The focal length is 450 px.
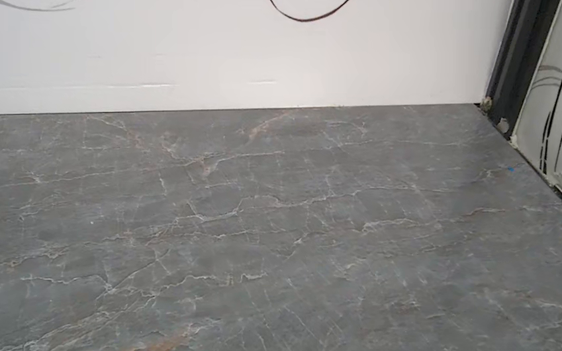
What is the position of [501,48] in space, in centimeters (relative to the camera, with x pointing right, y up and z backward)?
(23.9, 12.7, -50.2)

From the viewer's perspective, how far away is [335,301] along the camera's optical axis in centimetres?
25.7

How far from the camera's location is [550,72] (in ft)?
1.505

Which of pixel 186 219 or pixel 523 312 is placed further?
pixel 186 219

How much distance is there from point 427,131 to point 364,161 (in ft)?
0.280

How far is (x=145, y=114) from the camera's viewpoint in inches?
17.67

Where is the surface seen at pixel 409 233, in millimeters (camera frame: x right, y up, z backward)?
(88, -38, -307)

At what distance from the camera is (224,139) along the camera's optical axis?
1.340 ft

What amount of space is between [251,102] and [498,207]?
281mm

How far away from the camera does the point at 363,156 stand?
389 mm

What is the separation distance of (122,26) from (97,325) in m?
0.328

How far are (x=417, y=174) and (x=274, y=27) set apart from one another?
222 mm

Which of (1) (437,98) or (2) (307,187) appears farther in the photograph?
(1) (437,98)

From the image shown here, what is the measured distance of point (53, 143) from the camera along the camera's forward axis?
15.70 inches

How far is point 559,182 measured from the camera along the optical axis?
17.26 inches

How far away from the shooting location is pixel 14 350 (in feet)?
0.740

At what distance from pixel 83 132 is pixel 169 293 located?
0.729 feet

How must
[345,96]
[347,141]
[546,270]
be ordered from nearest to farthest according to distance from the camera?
[546,270]
[347,141]
[345,96]

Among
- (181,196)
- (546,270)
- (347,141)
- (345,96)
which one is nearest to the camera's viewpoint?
(546,270)

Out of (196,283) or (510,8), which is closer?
(196,283)

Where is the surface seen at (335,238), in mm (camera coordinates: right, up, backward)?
(37, -41, -301)

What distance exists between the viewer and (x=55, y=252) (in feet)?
0.942

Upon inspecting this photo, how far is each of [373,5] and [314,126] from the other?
0.488 feet
